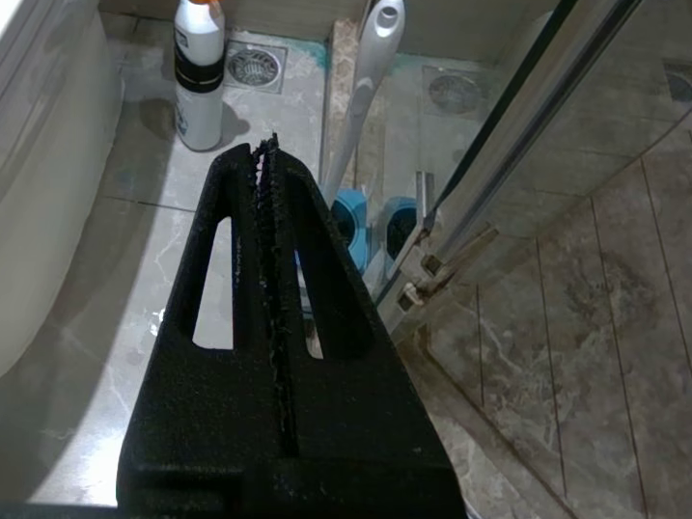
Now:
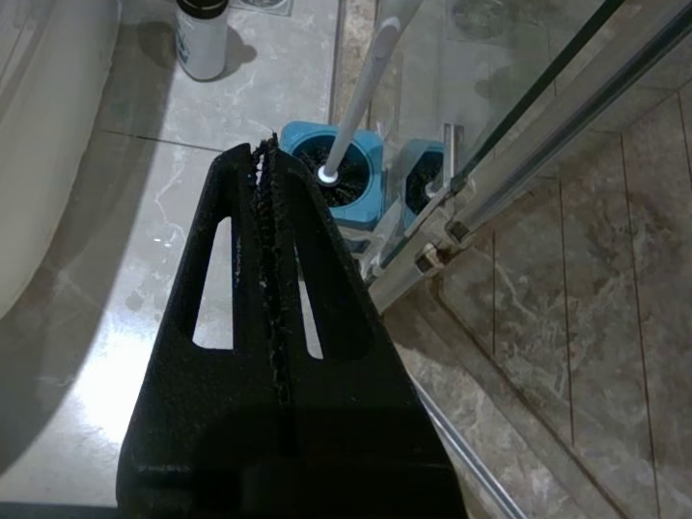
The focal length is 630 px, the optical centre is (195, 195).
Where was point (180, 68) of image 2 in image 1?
[179, 140]
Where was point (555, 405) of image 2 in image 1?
[545, 457]
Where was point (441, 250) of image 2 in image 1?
[420, 288]
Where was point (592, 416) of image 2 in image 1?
[582, 467]
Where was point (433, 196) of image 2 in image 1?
[410, 238]
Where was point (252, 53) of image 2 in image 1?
[246, 126]
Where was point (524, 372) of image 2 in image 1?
[513, 424]
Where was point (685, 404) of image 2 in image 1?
[673, 455]
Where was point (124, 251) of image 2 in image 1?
[125, 308]
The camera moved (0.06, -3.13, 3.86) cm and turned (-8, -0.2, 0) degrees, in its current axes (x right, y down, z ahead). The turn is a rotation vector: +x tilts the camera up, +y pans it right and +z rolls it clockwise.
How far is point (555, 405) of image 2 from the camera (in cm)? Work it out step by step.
Same point in image 1: (545, 457)
Lens distortion: small
Corrected for the turn = (545, 457) rotated by (8, 0.2, 0) degrees = (532, 359)
Disparity in y = 359 − 405 = -46 px
Pixels from centre = 359 − 195 = 164 px
Depth = (focal length × move down − pixels from centre × move ahead) ÷ disparity = (630 × (-3.13) − 164 × 3.86) ÷ (-46) = (-1971.9 − 633.04) ÷ (-46) = -2604.94 ÷ (-46) = 56.6 cm
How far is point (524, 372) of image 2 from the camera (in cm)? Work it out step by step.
Same point in image 1: (513, 424)
Lens distortion: small
Corrected for the turn = (513, 424) rotated by (8, 0.2, 0) degrees = (503, 329)
Disparity in y = 329 − 372 = -43 px
Pixels from centre = 329 − 195 = 134 px
Depth = (focal length × move down − pixels from centre × move ahead) ÷ disparity = (630 × (-3.13) − 134 × 3.86) ÷ (-43) = (-1971.9 − 517.24) ÷ (-43) = -2489.14 ÷ (-43) = 57.9 cm
